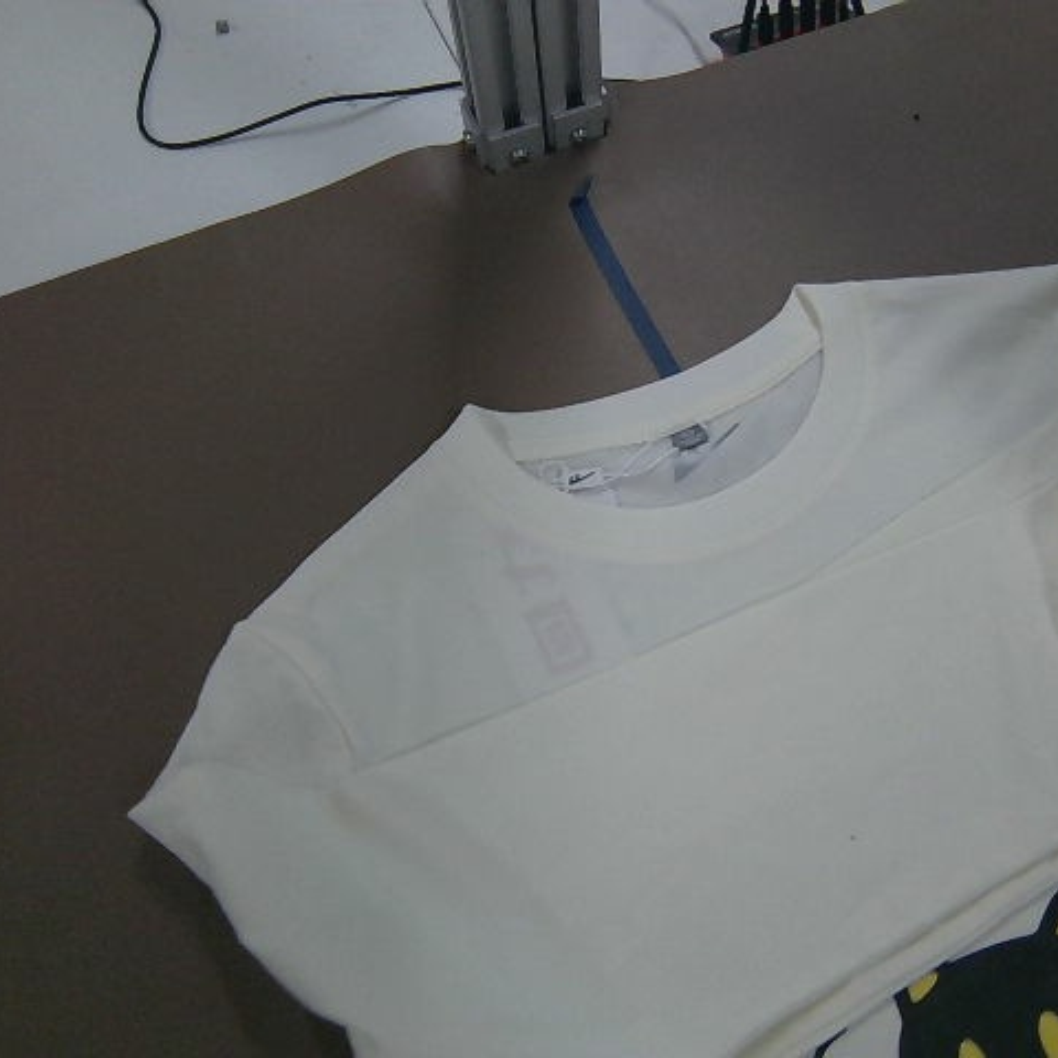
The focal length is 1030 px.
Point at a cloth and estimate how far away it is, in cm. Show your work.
Position in the image: (728, 682)
Edges: (567, 407), (928, 966)
Apparent size = √((928 - 567)² + (966 - 407)²) = 665 px
Physical size ≈ 26.7 cm
Depth = focal length · physical size / apparent size = 1030 · 26.7 / 665 = 41.4 cm
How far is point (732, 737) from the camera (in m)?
0.40
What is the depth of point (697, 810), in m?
0.38
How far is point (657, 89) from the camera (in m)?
0.54
